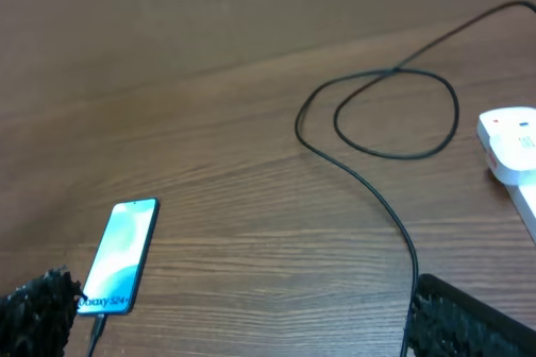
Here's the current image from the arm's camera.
(1) how long the phone in real life
[A] 15.4 centimetres
[B] 44.8 centimetres
[C] 26.3 centimetres
Solution: [A] 15.4 centimetres
